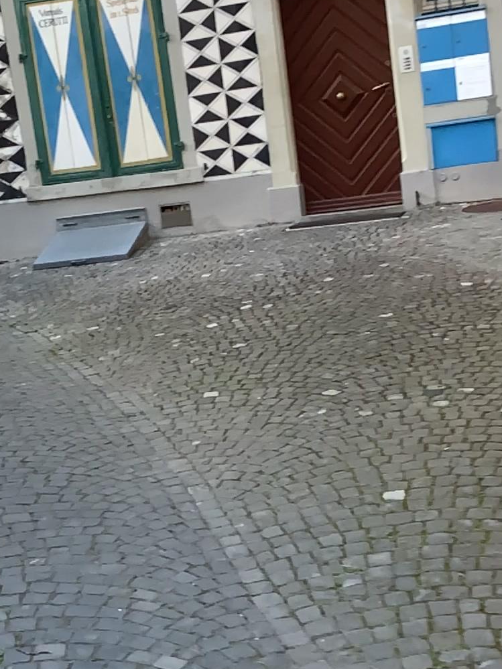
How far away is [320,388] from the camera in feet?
15.9

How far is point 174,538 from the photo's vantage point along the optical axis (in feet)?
11.4

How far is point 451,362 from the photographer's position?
189 inches

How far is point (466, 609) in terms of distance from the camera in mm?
2782

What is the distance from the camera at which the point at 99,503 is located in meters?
3.82

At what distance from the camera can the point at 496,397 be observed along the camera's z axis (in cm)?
429

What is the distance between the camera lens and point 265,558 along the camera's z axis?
326 centimetres
